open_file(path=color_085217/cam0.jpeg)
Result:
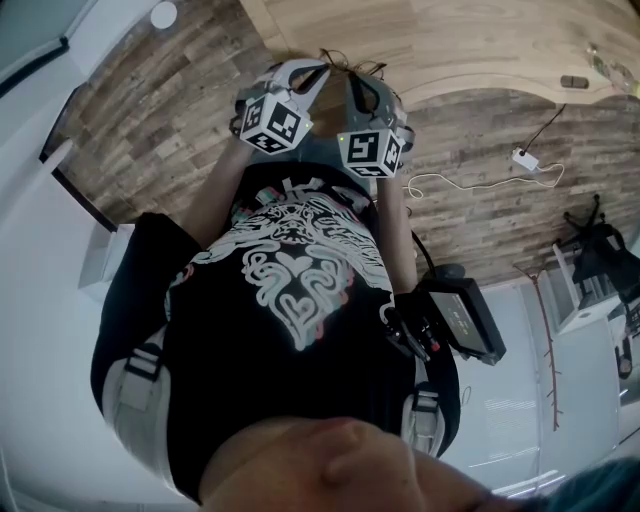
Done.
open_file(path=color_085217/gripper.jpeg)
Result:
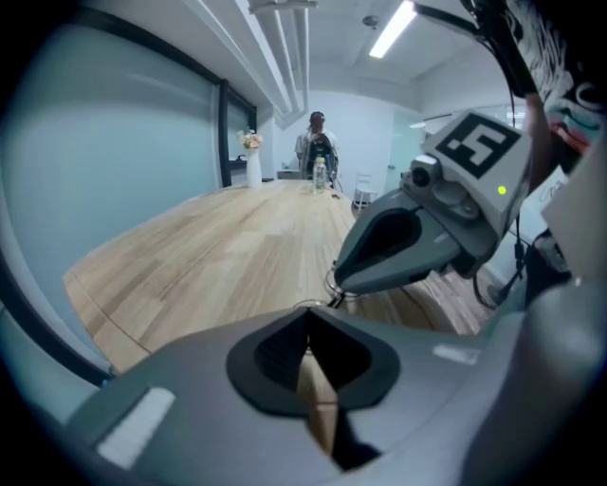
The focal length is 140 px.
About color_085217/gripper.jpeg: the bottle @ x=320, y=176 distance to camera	67.6 cm
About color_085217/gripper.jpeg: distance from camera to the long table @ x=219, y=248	23.8 cm
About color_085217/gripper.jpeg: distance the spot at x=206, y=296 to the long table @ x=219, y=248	11.3 cm
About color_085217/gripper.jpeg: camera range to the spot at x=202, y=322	11.6 cm
